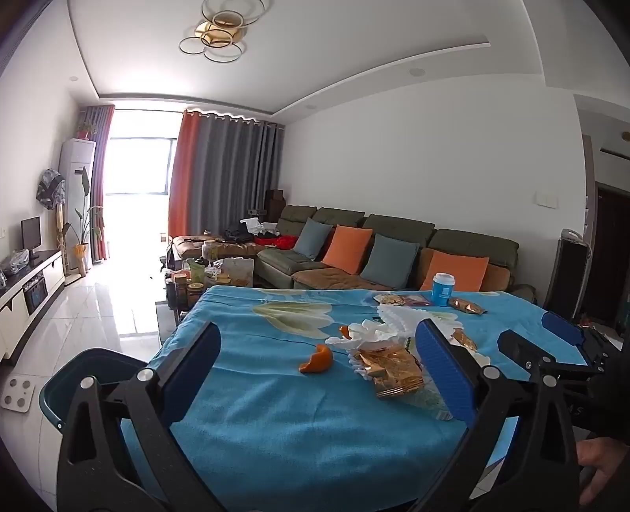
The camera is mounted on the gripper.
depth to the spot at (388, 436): 18.0 cm.
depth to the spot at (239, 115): 361.3 cm.
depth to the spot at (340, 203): 305.6 cm.
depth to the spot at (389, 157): 239.8 cm.
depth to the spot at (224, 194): 386.6 cm.
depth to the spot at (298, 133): 383.7 cm.
